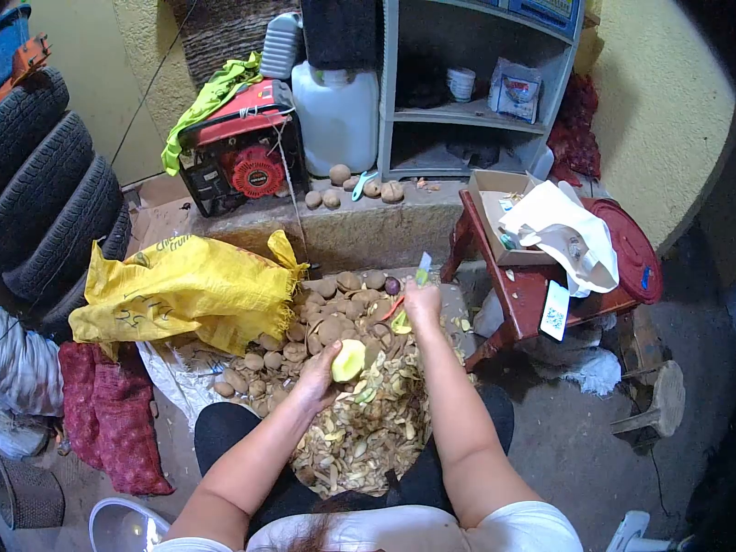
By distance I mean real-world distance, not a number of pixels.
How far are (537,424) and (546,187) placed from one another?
2.584 ft

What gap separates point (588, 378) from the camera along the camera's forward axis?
0.84 m

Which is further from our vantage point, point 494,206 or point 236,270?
point 494,206

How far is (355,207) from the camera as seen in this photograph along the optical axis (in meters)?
0.83

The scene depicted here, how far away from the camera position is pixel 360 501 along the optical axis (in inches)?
14.34

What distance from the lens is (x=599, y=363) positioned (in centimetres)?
85.2

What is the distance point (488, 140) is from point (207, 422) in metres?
1.18

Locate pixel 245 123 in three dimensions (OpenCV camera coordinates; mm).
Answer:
(-291, -380, 575)

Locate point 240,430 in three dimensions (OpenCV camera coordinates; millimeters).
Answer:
(-224, 281, 417)

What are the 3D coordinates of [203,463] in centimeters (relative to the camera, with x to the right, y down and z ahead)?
(-26.3, 31.3, 33.1)

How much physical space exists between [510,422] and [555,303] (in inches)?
19.15

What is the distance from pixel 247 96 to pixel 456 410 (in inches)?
33.61

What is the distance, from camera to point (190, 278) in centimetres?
56.1

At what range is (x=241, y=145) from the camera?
689 mm

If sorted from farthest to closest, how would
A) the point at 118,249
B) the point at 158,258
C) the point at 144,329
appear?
the point at 118,249 > the point at 158,258 > the point at 144,329

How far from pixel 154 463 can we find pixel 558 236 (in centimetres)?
140.0

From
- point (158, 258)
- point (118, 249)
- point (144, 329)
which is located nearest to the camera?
point (144, 329)

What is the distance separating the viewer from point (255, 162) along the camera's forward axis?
0.70 metres

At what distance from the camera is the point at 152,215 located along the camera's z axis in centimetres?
103.5

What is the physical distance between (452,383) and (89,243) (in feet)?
3.71

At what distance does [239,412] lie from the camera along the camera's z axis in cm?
43.8

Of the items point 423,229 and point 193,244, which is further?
point 423,229
